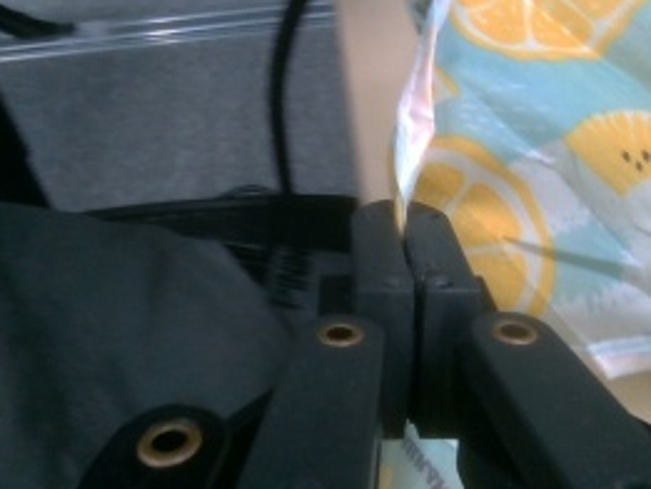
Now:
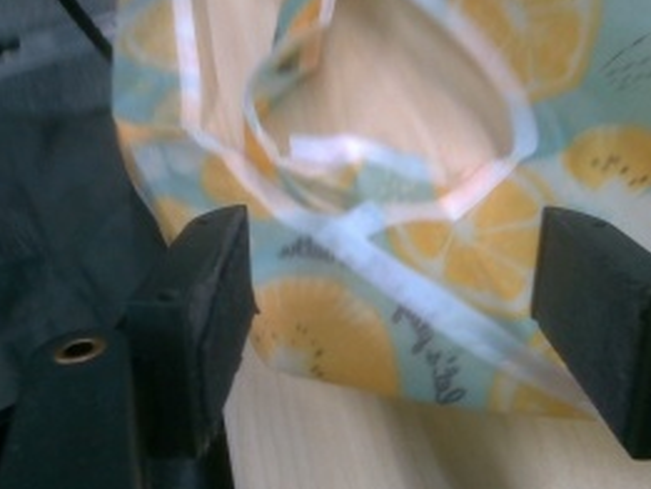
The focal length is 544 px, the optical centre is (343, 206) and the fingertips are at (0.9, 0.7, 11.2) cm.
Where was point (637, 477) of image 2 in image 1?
out of view
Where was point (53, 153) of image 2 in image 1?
[159, 314]
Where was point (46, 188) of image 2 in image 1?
[145, 372]
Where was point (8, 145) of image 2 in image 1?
[103, 290]
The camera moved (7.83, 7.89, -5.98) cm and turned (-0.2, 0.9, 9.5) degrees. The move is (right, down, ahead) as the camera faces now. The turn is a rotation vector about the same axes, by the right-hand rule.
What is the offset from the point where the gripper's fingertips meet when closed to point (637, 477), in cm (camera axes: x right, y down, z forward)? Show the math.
Match in image 1: out of view, so can't triangulate
Depth by eye ~ 12.4 cm
Right of the camera ~ 6.8 cm
Down from the camera ~ 6.3 cm
Offset = (right, down, depth) - fingertips = (6.8, 6.3, 12.4) - (0.9, 0.7, 11.2) = (5.9, 5.6, 1.2) cm
If I closed now, would that point be between the fingertips? no
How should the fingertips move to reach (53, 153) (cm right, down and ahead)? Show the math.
Match in image 1: (159, 314)
Lens distortion: small
With the camera's turn undone = (159, 314) rotated by (0.2, -0.9, -9.5) degrees = (170, 342)
Disparity in y = 342 - 153 = 189 px
Pixels from centre = 342 - 206 = 136 px
Depth = (focal length * move down - pixels from centre * move ahead) / disparity = (544 * 7.89 - 136 * (-5.98)) / 189 = (4292.16 - (-813.28)) / 189 = 5105.44 / 189 = 27.0 cm
Right of the camera = (x - centre x) * depth / focal length = (53 - 343) * 27.0 / 544 = -14.4 cm
Down from the camera = (y - centre y) * depth / focal length = (153 - 206) * 27.0 / 544 = -2.6 cm
Offset = (right, down, depth) - fingertips = (-14.4, -2.6, 27.0) - (0.9, 0.7, 11.2) = (-15.3, -3.3, 15.8) cm
If I closed now, would that point be between the fingertips? no
